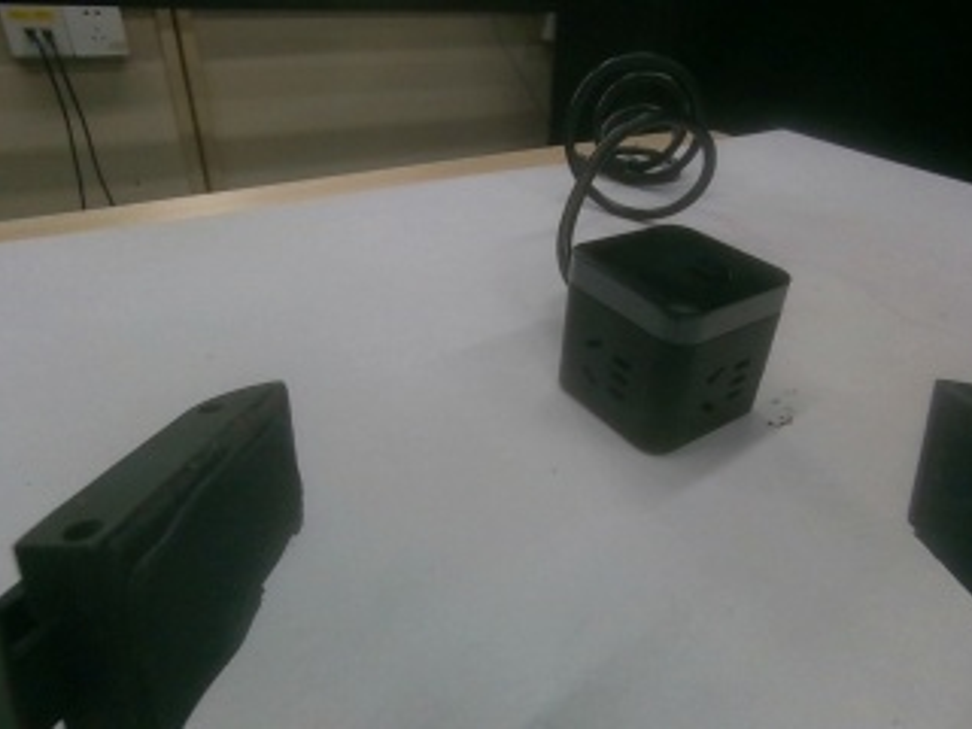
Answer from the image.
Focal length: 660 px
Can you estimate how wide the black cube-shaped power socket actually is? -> 2.9 inches
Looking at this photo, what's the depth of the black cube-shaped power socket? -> 7.9 inches
